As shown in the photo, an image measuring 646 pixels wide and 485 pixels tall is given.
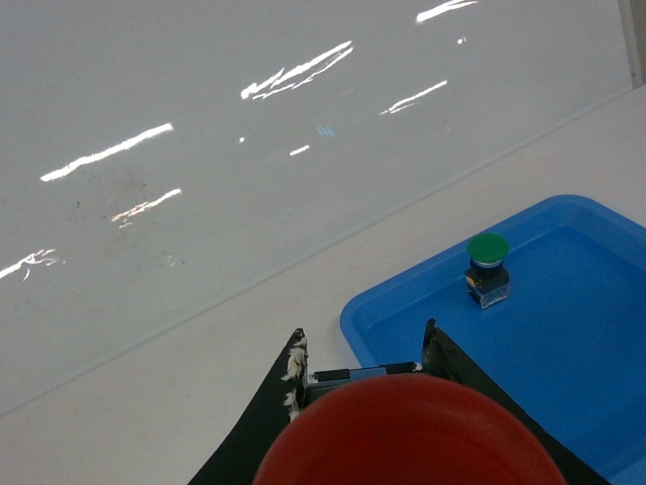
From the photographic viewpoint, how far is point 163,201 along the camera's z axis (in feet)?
1.662

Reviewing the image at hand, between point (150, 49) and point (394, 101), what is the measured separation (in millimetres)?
309

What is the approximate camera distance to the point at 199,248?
1.750ft

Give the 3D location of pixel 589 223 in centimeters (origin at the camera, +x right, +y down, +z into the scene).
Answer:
(29.0, -3.4, 46.2)

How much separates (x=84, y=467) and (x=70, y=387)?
0.120m

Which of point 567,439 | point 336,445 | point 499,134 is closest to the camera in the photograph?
point 336,445

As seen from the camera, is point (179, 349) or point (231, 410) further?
point (179, 349)

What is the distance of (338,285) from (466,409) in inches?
17.38

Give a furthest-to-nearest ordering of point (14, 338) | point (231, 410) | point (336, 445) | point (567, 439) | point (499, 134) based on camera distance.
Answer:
point (499, 134)
point (14, 338)
point (231, 410)
point (567, 439)
point (336, 445)

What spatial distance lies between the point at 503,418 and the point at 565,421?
0.330 m

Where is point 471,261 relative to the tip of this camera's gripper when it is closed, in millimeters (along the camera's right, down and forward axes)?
(128, -15, 305)

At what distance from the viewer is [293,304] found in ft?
1.678

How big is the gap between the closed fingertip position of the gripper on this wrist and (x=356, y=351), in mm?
306

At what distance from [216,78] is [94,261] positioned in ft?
0.879

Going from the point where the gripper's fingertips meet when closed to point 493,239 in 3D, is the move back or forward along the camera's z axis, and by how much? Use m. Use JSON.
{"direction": "forward", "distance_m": 0.295}

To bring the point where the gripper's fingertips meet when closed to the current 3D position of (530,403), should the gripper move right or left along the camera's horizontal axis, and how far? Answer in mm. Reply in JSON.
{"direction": "right", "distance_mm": 161}

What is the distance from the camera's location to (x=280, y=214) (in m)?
0.553

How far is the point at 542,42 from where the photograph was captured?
0.616 metres

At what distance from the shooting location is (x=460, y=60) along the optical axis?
0.579 meters

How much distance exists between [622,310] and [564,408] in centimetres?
12.3

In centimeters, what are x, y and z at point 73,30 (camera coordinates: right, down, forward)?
(-27.9, -23.9, 43.5)

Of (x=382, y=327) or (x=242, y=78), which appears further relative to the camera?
(x=242, y=78)

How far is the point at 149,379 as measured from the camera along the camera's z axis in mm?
483

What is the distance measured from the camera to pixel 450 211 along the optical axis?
0.564m

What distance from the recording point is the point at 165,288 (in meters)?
0.533

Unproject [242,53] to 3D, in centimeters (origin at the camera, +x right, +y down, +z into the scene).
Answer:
(-10.9, -24.1, 48.9)
